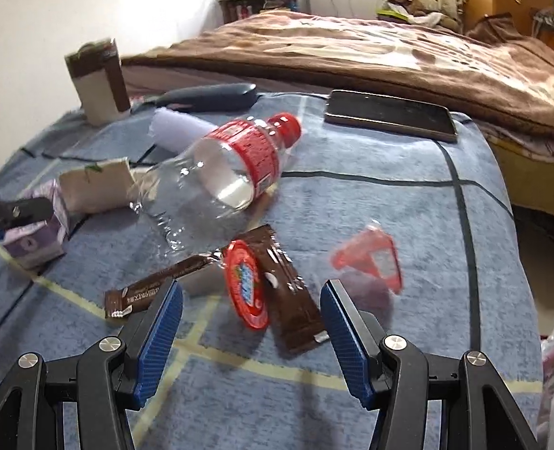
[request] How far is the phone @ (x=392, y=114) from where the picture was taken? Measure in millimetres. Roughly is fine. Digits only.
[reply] 308
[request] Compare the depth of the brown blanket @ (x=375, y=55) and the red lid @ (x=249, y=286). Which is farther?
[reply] brown blanket
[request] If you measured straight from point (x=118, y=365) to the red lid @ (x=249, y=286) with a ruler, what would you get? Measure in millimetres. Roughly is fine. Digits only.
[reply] 85
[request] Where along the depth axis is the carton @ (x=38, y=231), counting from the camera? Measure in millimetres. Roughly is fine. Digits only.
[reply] 171
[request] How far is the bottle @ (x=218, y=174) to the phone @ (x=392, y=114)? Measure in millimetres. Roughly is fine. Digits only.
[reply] 236
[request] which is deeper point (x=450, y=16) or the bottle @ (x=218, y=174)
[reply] point (x=450, y=16)
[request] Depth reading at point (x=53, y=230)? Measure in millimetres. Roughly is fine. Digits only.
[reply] 184
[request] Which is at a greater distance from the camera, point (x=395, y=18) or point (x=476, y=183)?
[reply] point (x=395, y=18)
